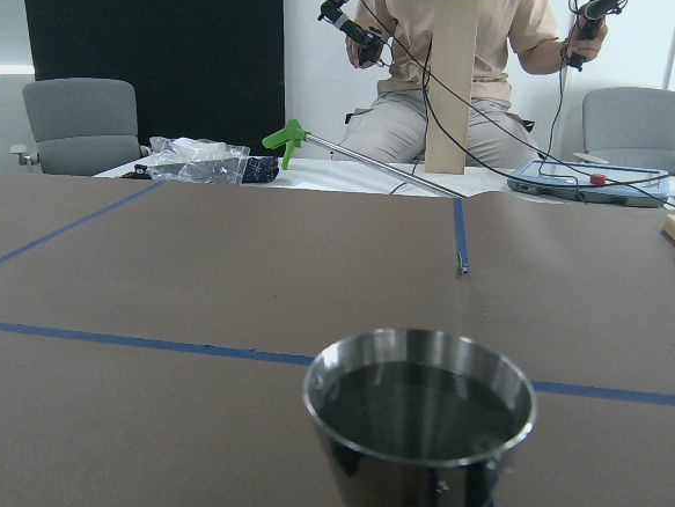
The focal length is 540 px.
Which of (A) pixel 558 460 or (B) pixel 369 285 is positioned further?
(B) pixel 369 285

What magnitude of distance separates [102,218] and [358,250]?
0.966 feet

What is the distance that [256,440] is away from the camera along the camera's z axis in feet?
0.872

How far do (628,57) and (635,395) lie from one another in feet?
8.004

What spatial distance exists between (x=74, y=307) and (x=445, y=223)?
371 millimetres

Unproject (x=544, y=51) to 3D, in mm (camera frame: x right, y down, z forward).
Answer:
(579, -565, 1498)

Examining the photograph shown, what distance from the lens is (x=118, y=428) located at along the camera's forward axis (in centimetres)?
27.4

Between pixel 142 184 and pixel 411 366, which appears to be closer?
pixel 411 366

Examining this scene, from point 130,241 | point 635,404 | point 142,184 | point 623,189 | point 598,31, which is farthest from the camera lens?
point 598,31

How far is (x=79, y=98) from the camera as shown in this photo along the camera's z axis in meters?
2.301

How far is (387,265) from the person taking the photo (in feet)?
1.558

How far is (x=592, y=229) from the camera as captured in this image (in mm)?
569

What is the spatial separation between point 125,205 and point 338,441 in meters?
0.605

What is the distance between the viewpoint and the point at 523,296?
41.9 centimetres

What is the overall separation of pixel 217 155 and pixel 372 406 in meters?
0.943

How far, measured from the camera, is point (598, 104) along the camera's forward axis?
221.1cm

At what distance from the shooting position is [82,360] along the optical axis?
13.10 inches

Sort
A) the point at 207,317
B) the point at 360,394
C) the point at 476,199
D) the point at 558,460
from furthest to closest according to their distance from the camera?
1. the point at 476,199
2. the point at 207,317
3. the point at 558,460
4. the point at 360,394

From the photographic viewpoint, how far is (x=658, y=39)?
2243 mm

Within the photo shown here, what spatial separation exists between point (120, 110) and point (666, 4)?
2.359 metres

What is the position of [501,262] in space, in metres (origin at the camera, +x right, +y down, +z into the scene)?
(0.148, 0.008, 0.485)

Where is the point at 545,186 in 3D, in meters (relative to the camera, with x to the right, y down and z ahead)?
(0.414, -0.132, 1.065)

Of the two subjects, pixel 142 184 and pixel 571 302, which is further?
pixel 142 184
